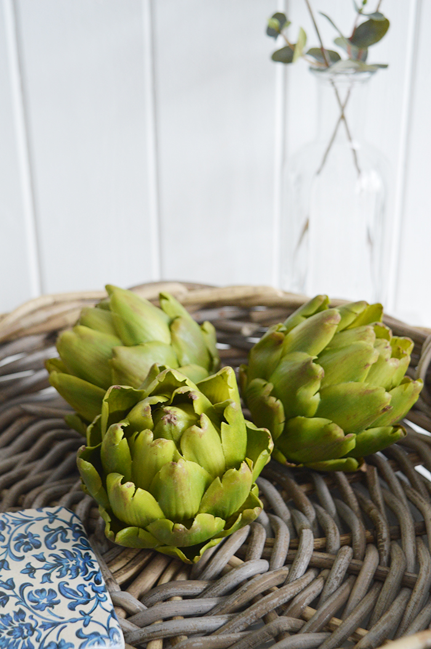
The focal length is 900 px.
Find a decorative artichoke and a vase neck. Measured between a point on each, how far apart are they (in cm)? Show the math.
Decorative artichoke: pixel (175, 463), depth: about 45.6 cm
Vase neck: pixel (342, 105), depth: about 70.2 cm
Offset in the image plane: about 26.8 cm
Depth offset = 70.2 - 45.6 = 24.6 cm
Total distance = sqrt(offset in the image plane^2 + depth offset^2) = sqrt(26.8^2 + 24.6^2) = 36.4 cm
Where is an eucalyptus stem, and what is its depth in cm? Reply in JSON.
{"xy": [334, 134], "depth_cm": 70.6}
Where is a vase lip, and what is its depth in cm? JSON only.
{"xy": [343, 73], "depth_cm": 65.9}
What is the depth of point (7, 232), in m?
0.787
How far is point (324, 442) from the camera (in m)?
0.510
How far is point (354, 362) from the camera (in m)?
0.506
